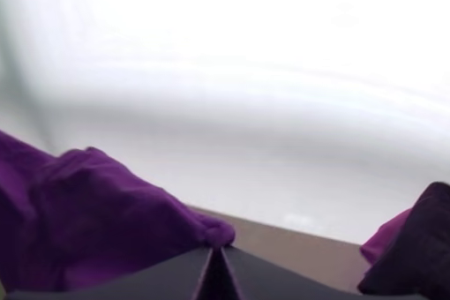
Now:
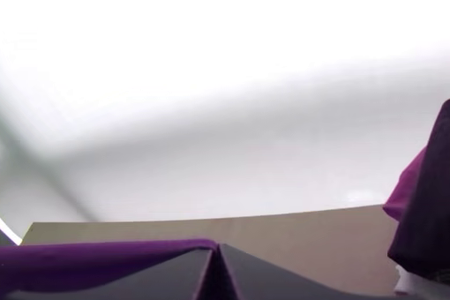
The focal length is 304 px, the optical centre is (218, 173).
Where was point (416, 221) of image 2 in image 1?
[387, 268]
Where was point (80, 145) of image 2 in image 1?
[86, 96]
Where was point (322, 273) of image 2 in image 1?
hidden
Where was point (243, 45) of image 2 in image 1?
[285, 69]
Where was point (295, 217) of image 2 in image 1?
[270, 230]
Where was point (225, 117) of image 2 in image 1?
[239, 123]
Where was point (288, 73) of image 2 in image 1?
[311, 108]
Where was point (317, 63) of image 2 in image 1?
[339, 109]
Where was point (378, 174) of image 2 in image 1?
[347, 215]
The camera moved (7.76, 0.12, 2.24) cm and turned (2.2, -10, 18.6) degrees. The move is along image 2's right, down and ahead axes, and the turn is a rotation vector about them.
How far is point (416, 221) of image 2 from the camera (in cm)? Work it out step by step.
Match in image 1: (387, 268)
Lens distortion: too large to triangulate
Depth ≈ 17.9 cm
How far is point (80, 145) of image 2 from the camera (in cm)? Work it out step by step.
Match in image 1: (86, 96)
Lens distortion: too large to triangulate
Depth ≈ 52.3 cm
